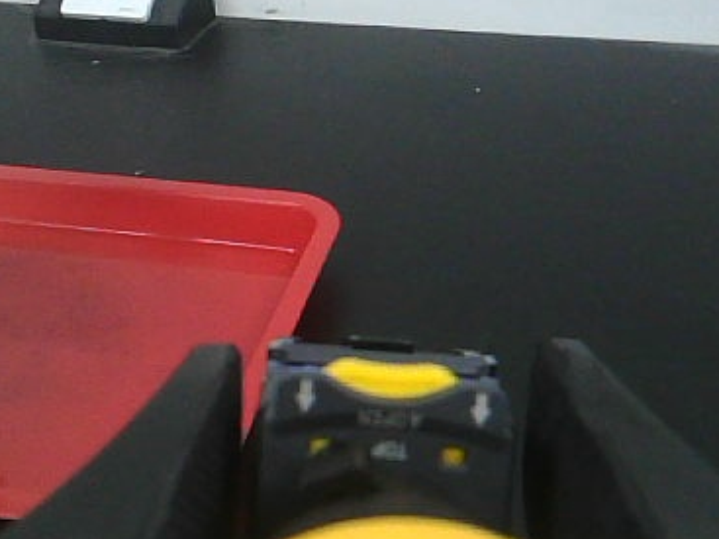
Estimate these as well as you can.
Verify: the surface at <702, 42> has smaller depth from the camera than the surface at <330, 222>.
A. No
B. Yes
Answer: A
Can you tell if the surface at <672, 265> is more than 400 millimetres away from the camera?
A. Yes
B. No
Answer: A
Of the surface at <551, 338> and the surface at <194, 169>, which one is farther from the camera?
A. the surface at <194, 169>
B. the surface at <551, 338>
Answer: A
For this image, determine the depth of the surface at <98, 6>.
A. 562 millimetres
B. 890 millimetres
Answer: B
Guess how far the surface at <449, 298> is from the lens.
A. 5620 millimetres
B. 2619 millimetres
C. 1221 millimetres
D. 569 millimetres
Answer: D
